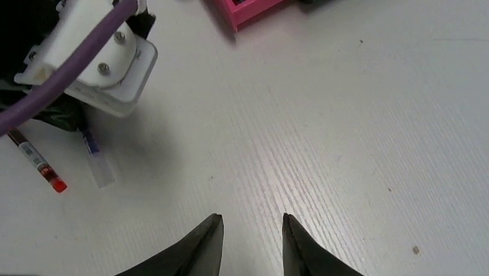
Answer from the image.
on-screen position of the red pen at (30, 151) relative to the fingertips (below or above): above
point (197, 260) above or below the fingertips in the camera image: below
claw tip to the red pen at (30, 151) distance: 0.260 m
